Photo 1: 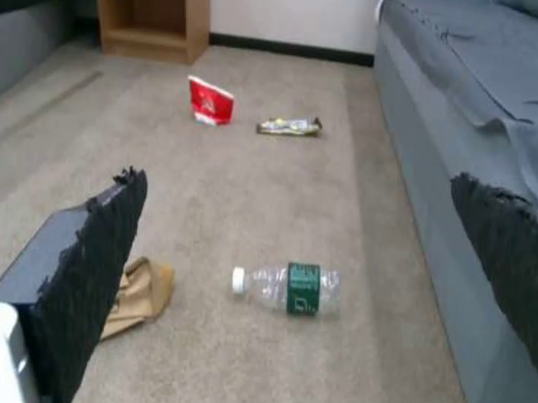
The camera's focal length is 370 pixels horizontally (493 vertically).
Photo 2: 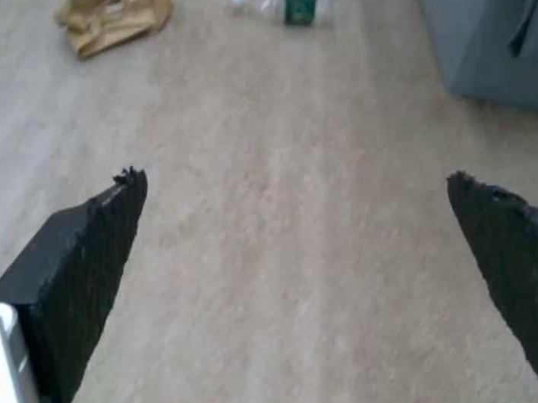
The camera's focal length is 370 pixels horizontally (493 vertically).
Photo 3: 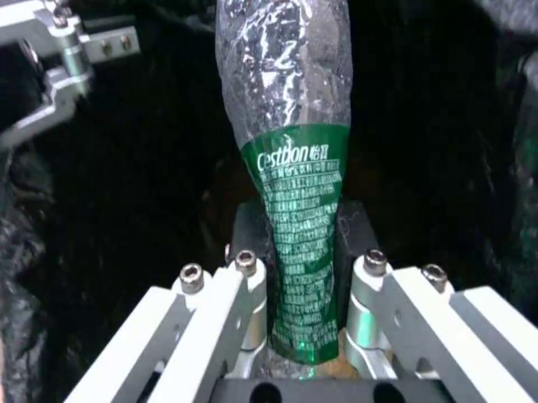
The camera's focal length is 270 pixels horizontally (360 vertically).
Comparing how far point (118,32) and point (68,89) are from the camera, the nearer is point (68,89).
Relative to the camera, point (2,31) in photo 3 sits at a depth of twelve centimetres.
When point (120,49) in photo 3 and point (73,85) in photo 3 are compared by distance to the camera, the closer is point (73,85) in photo 3.
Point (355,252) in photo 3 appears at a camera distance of nine centimetres.
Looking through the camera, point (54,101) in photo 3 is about fourteen centimetres away.
